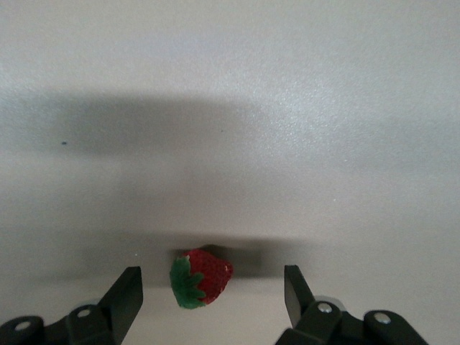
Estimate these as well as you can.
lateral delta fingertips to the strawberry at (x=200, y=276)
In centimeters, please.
Close to 0.7 centimeters to the left.
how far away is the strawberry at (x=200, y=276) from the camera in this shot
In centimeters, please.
Looks like 15.5 centimeters.
